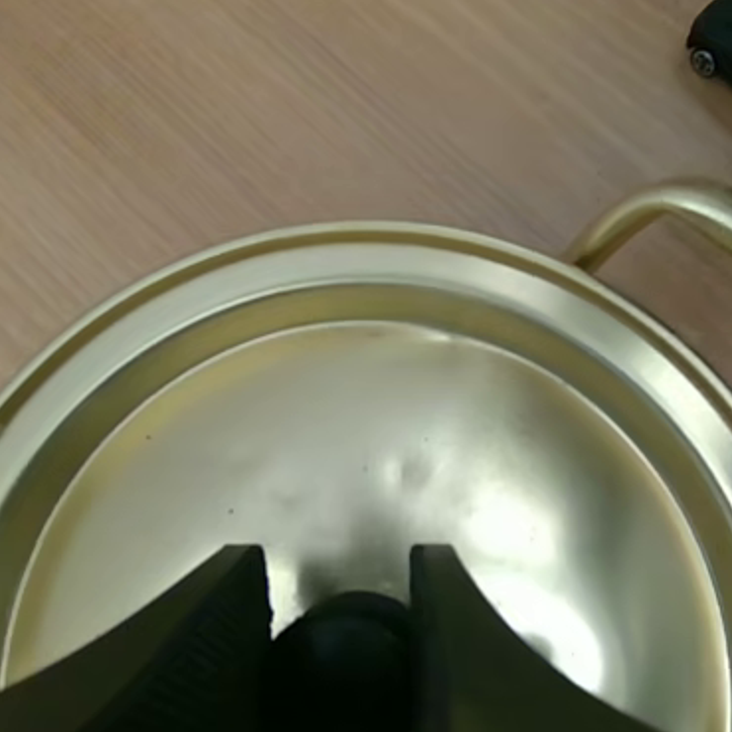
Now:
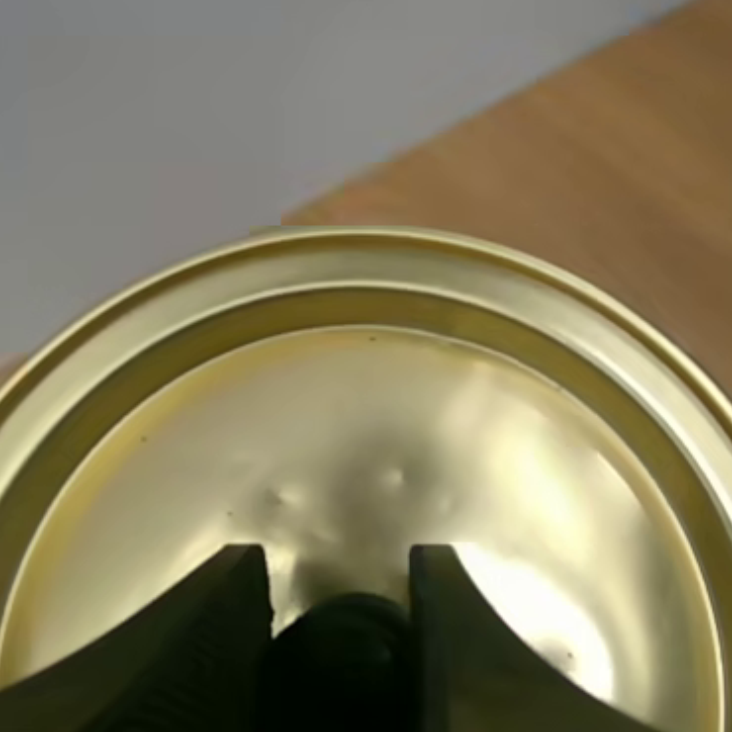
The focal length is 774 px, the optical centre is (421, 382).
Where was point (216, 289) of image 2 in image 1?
moved
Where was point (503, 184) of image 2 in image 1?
out of view
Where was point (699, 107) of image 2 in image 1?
out of view
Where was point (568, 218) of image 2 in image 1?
out of view
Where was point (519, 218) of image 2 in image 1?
out of view
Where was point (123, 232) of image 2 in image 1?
out of view
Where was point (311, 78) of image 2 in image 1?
out of view
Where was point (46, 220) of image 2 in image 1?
out of view
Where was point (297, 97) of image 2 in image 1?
out of view
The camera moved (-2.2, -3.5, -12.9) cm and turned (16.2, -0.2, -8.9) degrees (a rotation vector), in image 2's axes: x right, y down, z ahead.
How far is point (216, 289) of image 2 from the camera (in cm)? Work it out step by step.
Same point in image 1: it moved, so can't triangulate
Depth by eye: about 16.4 cm
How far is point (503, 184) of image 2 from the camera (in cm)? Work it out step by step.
Same point in image 1: out of view, so can't triangulate
Depth by eye: about 47.6 cm
